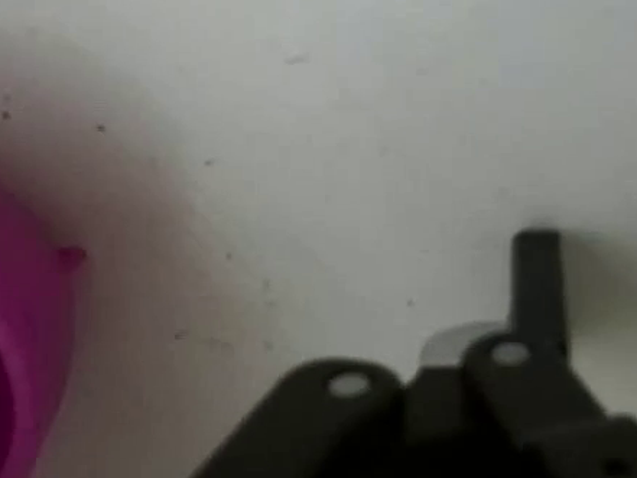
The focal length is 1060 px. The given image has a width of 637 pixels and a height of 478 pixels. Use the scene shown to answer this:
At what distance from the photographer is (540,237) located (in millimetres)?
157

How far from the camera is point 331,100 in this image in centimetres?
16.0

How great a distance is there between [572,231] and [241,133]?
0.174ft

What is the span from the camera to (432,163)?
0.530 ft

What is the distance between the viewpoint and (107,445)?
19.7 cm

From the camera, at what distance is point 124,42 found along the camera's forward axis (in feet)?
0.53

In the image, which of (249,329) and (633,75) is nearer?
(633,75)

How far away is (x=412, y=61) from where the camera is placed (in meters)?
0.15

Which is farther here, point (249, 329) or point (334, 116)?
point (249, 329)

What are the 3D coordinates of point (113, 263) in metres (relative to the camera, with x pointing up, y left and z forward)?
(-0.004, 0.032, 0.179)

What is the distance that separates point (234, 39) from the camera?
15.8 cm

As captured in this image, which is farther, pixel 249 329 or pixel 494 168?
pixel 249 329

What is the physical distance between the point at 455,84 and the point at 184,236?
1.98 inches

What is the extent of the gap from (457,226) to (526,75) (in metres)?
0.03

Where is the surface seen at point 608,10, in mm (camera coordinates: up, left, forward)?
(33, -41, 146)

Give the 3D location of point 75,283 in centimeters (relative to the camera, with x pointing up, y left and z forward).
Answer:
(-0.7, 3.7, 17.9)

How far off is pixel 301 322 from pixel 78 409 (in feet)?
0.14

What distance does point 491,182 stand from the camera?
161 millimetres

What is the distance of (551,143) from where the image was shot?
0.16 m

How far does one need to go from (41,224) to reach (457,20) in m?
0.07
